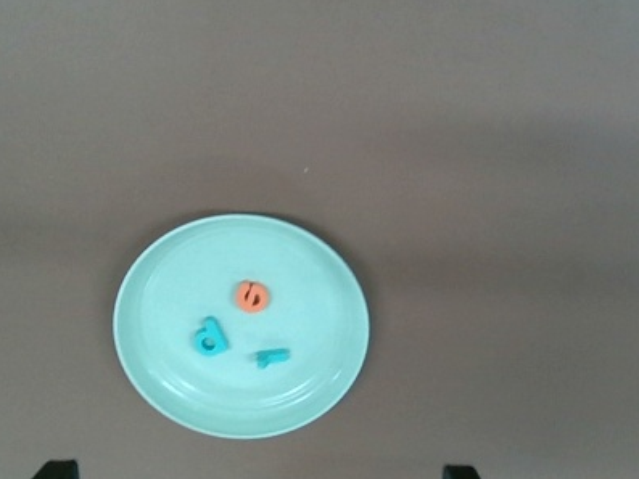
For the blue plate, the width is 7.8 inches.
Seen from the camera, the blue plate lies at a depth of 19.8 inches.
